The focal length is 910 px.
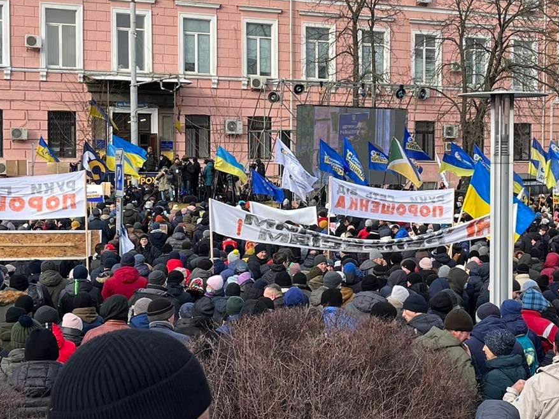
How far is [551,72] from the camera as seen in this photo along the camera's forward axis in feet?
126

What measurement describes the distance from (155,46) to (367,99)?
29.6 feet

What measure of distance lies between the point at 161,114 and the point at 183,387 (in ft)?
113

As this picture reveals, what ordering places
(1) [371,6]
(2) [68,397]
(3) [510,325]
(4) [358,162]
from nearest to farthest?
(2) [68,397] → (3) [510,325] → (4) [358,162] → (1) [371,6]

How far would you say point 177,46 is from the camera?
118ft

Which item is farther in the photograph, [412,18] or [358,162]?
[412,18]

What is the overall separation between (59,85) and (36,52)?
1.37 meters

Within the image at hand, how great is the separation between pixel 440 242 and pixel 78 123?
80.3ft

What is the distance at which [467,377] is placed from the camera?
686cm

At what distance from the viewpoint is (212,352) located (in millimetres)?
6565

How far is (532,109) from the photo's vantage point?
1616 inches

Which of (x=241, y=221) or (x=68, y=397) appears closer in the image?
(x=68, y=397)

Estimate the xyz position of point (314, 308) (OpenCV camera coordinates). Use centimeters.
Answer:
(31, 87, 809)

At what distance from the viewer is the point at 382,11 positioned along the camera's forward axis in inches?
1521

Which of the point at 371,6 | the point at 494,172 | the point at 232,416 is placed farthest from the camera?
the point at 371,6

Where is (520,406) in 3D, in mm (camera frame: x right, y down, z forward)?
(1605, 1313, 5970)

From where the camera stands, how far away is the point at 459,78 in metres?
40.1

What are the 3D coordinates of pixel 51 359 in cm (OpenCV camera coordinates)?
(-170, 113, 712)

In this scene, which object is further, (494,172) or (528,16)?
(528,16)

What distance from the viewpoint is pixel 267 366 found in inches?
239

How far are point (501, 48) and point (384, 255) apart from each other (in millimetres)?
27610

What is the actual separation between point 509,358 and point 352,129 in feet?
84.5

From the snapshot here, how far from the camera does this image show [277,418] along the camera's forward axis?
575 centimetres
